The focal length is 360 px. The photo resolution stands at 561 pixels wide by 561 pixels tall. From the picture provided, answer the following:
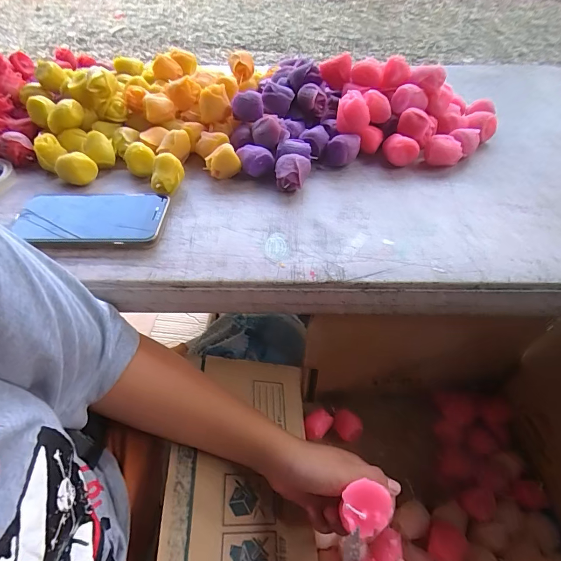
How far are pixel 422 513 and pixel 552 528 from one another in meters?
0.160

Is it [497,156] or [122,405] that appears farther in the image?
[497,156]

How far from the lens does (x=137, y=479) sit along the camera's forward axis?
38.8 centimetres

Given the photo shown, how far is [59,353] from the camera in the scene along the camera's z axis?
26.2cm

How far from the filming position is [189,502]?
352 mm

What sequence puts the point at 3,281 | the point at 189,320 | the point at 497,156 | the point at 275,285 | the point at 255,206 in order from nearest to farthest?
the point at 3,281
the point at 275,285
the point at 255,206
the point at 497,156
the point at 189,320

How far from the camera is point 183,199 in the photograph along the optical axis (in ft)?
1.367

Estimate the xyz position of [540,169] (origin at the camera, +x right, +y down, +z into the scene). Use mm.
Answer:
(326, -139, 454)

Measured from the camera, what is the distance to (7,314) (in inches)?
8.35

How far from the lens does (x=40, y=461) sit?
0.229 meters

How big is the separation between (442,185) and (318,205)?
158 mm

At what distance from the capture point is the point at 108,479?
0.365 meters

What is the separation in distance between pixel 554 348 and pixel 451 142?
291mm

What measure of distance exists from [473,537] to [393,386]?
0.643ft

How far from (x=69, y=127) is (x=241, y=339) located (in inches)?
13.68

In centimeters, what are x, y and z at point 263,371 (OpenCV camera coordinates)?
(-2.1, 11.7, 46.3)

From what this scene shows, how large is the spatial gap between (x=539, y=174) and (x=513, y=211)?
9.5 centimetres

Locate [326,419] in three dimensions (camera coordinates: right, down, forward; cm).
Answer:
(6.7, 20.4, 53.2)

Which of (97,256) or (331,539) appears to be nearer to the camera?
(97,256)

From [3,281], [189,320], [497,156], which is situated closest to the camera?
[3,281]

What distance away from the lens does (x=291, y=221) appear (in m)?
0.390

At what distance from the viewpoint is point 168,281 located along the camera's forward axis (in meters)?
0.341

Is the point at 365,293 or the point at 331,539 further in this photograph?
the point at 331,539
